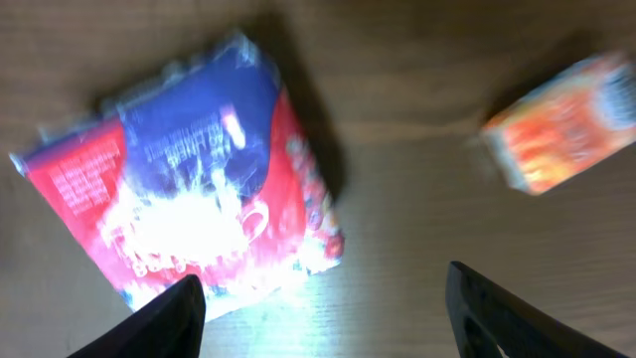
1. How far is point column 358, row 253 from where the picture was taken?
The depth is 23.2 centimetres.
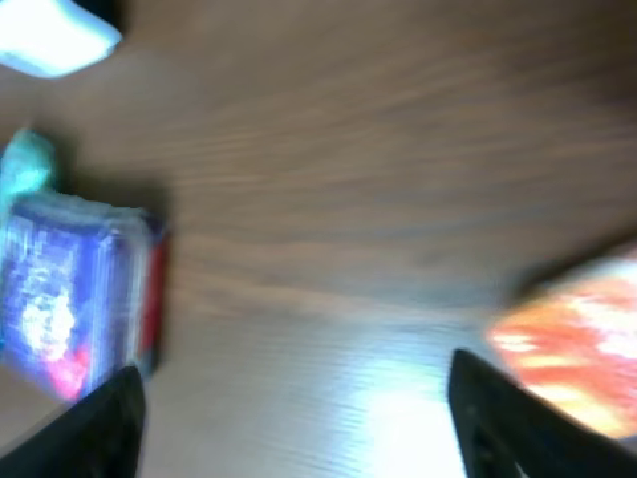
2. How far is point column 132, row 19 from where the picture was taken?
The depth is 29.6 centimetres.
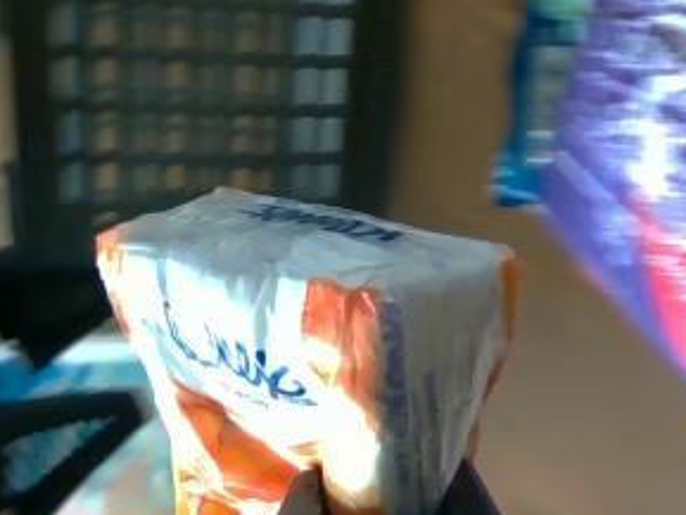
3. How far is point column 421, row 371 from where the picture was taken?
The depth is 7.9 centimetres.
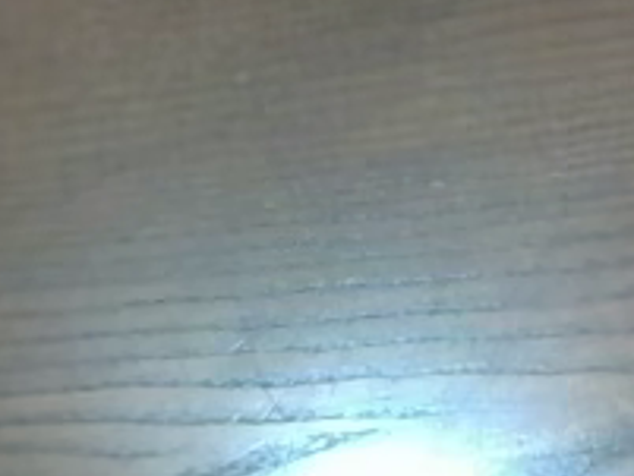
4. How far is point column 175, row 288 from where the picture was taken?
The depth is 27.8 centimetres.
